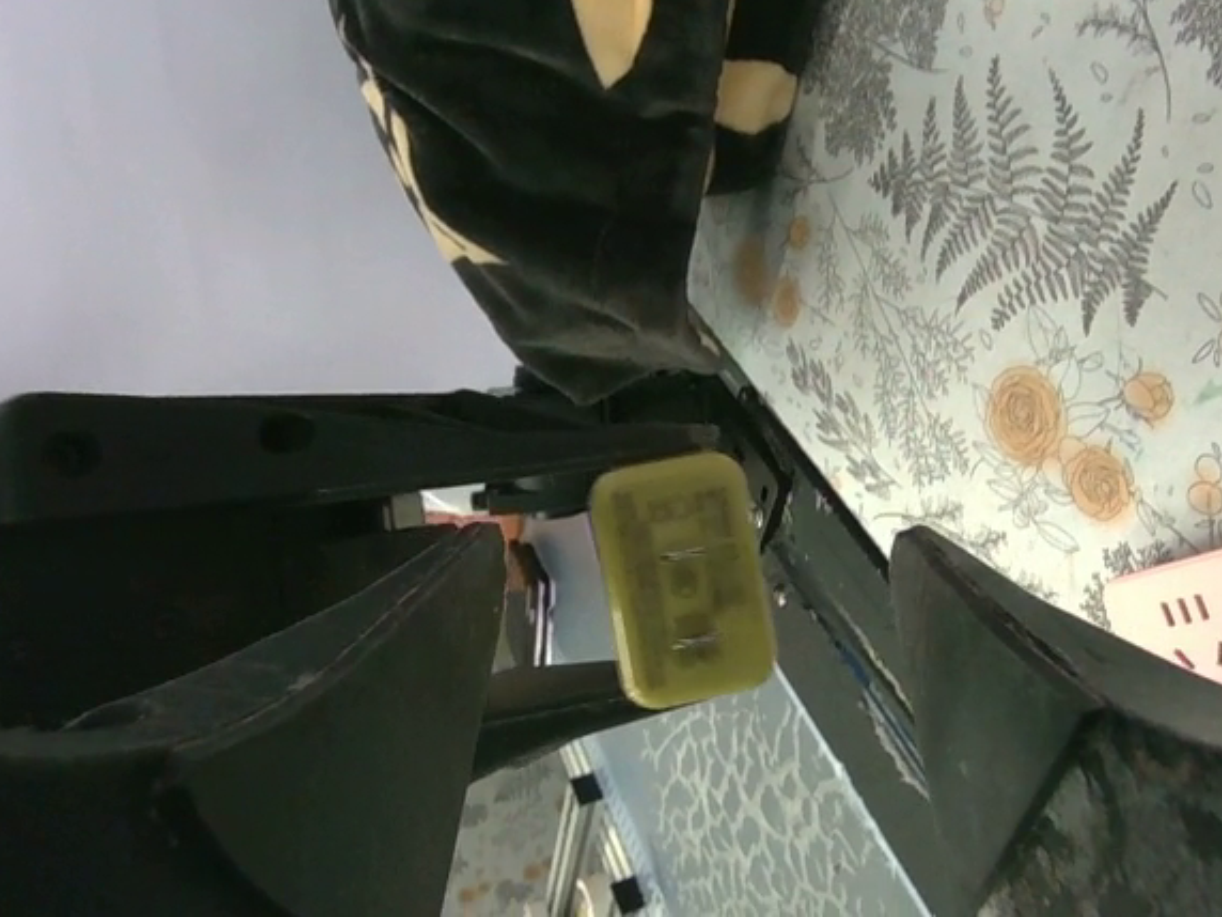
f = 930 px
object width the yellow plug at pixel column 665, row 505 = 0.025 metres
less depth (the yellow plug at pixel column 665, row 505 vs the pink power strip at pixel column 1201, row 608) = the yellow plug
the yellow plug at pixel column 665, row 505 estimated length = 0.040 metres
